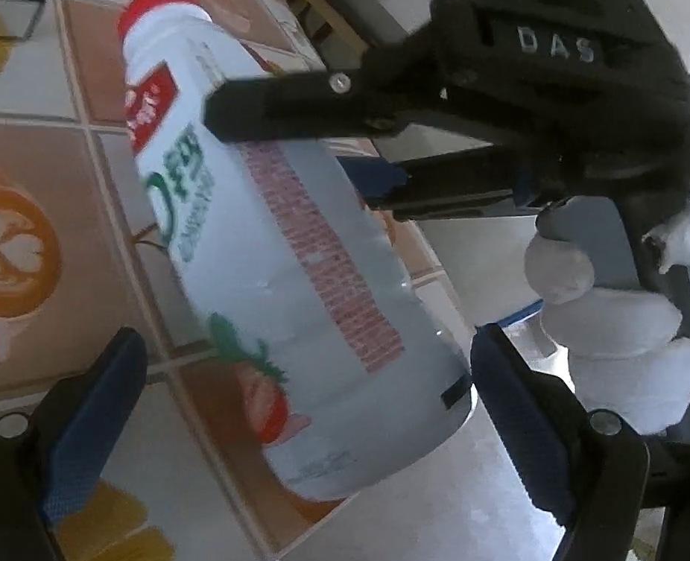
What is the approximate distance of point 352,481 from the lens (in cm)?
10.4

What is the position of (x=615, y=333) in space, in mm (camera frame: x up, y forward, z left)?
(-20, 128, -86)

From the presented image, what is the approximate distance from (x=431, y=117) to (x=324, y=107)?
1.06 inches

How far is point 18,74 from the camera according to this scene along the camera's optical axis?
131 millimetres

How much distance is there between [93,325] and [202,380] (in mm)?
38

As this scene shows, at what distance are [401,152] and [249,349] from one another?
4.850ft

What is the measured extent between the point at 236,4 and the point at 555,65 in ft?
0.99

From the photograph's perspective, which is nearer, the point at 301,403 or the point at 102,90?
the point at 301,403

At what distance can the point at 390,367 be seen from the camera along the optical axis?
106 millimetres

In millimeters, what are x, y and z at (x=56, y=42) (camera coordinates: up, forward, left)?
(102, 153, 128)

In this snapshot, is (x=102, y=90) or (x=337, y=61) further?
(x=337, y=61)

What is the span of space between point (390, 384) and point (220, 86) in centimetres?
8.9

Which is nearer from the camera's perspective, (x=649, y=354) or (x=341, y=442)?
(x=341, y=442)

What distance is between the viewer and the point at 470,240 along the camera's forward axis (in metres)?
1.36

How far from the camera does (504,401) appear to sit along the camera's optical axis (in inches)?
3.90

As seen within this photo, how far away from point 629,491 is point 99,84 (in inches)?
8.63

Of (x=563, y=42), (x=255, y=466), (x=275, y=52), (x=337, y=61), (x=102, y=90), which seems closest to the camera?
(x=563, y=42)

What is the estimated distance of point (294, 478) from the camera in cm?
10.8

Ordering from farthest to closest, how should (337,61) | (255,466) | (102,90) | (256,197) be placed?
(337,61), (102,90), (255,466), (256,197)

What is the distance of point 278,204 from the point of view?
0.11 metres

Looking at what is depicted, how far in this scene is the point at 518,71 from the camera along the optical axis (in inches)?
3.40

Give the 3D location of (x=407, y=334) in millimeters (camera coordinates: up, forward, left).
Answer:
(-13, 109, -15)

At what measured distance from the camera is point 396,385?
105 millimetres
